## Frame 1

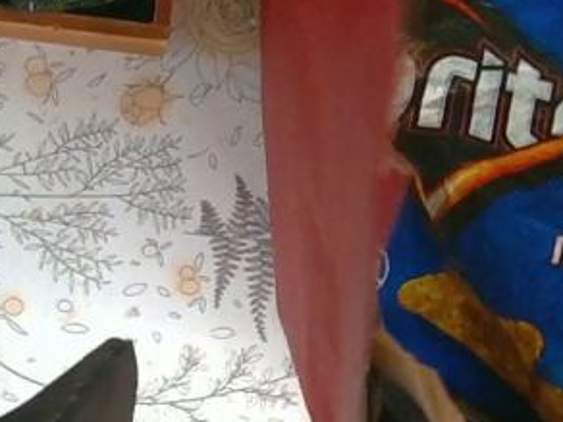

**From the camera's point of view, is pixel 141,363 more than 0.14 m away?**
Yes.

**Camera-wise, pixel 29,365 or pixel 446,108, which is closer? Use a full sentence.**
Comparing pixel 29,365 with pixel 446,108, the nearer to the camera is pixel 446,108.

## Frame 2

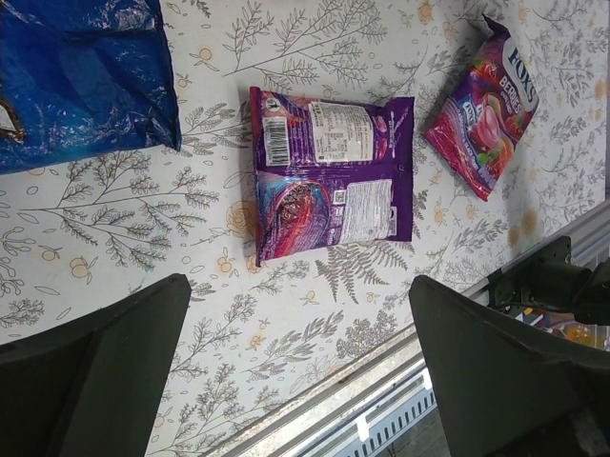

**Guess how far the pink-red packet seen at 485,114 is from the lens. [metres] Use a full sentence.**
The pink-red packet seen at 485,114 appears at a camera distance of 0.40 m.

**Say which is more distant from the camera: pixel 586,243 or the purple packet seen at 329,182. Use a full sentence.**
Between pixel 586,243 and the purple packet seen at 329,182, the more distant from the lens is pixel 586,243.

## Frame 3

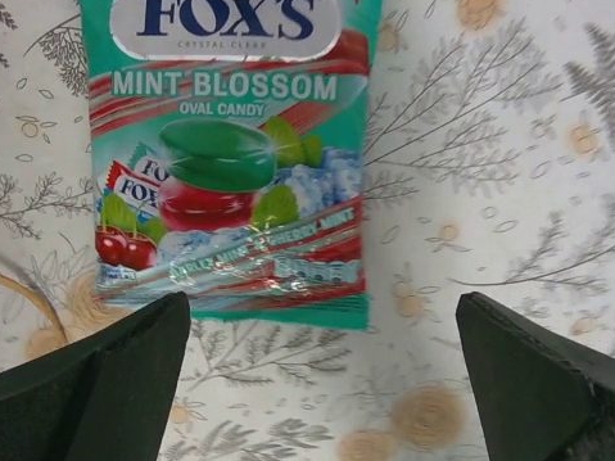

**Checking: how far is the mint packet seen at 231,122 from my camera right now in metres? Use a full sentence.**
Looking through the camera, the mint packet seen at 231,122 is about 0.22 m away.

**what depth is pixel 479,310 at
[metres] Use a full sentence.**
Pixel 479,310 has a depth from the camera of 0.13 m.

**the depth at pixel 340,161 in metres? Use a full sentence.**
The camera's distance to pixel 340,161 comes out to 0.22 m.

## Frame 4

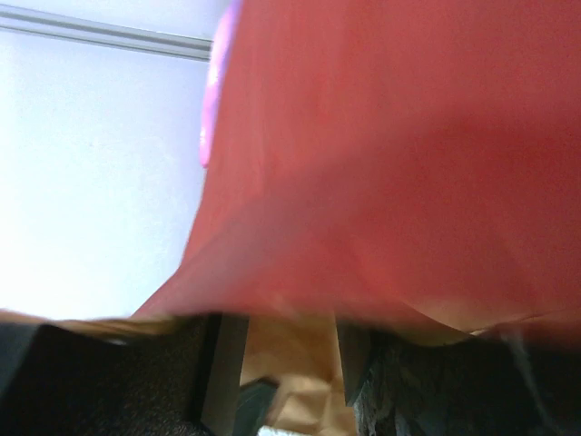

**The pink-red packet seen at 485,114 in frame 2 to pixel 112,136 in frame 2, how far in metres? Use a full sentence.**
Measured point to point, the pink-red packet seen at 485,114 in frame 2 and pixel 112,136 in frame 2 are 0.36 m apart.

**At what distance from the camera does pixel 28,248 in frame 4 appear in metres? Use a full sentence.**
The camera's distance to pixel 28,248 in frame 4 comes out to 0.60 m.

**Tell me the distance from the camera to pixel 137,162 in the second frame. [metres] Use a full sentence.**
Pixel 137,162 in the second frame has a depth from the camera of 0.25 m.

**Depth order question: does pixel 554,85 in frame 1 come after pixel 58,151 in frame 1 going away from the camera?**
No.

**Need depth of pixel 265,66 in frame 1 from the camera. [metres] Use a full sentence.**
The scene depth at pixel 265,66 in frame 1 is 0.31 m.

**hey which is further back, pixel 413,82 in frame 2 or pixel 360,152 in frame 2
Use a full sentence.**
Of pixel 413,82 in frame 2 and pixel 360,152 in frame 2, the one farther from the camera is pixel 413,82 in frame 2.

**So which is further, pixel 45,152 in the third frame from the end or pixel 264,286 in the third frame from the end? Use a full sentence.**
Ranking pixel 45,152 in the third frame from the end and pixel 264,286 in the third frame from the end by depth, the farther comes out as pixel 264,286 in the third frame from the end.

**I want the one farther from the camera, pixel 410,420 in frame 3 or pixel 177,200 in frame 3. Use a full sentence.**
For pixel 410,420 in frame 3 versus pixel 177,200 in frame 3, the deeper object is pixel 410,420 in frame 3.

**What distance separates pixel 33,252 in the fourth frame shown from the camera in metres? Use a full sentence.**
The z-distance from the camera to pixel 33,252 in the fourth frame shown is 0.60 m.

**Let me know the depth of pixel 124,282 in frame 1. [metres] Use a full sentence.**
Relative to the camera, pixel 124,282 in frame 1 sits at a depth of 0.33 m.

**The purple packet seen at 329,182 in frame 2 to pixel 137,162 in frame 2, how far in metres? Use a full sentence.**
distance from the purple packet seen at 329,182 in frame 2 to pixel 137,162 in frame 2 is roughly 0.14 m

